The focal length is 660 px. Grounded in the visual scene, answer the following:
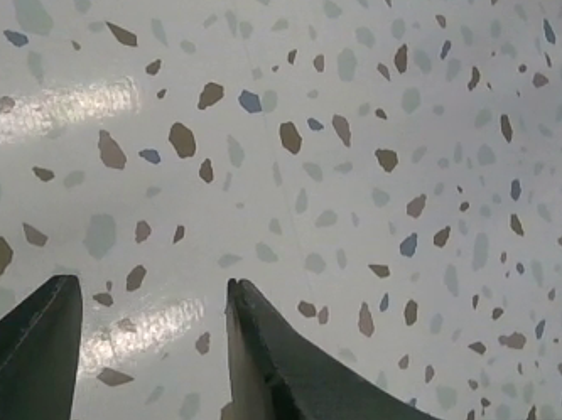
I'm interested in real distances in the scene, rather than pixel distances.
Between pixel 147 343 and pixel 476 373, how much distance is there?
25.1 cm

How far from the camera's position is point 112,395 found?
304mm

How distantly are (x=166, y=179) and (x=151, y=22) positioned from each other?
0.264ft

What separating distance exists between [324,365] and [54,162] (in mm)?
227

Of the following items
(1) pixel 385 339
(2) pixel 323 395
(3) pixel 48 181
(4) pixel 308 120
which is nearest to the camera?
(2) pixel 323 395

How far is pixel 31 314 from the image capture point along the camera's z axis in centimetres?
11.1

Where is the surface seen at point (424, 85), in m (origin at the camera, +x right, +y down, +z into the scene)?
(0.094, -0.084, 0.452)

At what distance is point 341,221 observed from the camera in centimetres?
39.9

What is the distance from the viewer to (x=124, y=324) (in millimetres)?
309

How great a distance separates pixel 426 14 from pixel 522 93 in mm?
113

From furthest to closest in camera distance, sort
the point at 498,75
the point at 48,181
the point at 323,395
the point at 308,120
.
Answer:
the point at 498,75
the point at 308,120
the point at 48,181
the point at 323,395

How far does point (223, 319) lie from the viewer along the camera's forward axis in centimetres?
34.4

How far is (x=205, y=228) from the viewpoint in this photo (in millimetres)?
340

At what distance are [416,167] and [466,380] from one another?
146mm

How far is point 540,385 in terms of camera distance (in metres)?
0.513

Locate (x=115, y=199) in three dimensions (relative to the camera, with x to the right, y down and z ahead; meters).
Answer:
(-0.080, -0.005, 0.309)

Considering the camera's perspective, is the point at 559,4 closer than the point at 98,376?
No

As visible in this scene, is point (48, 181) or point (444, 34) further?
point (444, 34)

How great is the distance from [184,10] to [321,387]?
28.7cm

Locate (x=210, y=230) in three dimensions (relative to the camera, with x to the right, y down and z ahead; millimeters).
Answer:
(-38, 10, 342)

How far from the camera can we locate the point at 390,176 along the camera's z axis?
427 millimetres

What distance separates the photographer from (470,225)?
1.551ft

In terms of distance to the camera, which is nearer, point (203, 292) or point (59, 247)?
point (59, 247)
